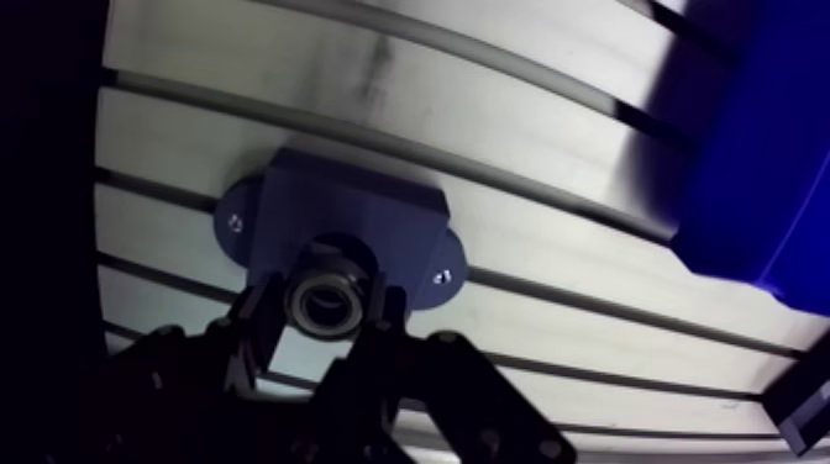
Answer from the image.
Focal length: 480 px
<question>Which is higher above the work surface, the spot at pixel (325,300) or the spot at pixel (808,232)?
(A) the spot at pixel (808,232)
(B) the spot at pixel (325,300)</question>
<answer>(B) the spot at pixel (325,300)</answer>
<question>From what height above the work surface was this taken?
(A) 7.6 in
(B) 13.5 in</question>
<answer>(A) 7.6 in</answer>
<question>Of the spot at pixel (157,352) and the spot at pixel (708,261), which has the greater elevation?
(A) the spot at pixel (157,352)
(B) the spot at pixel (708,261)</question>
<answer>(A) the spot at pixel (157,352)</answer>
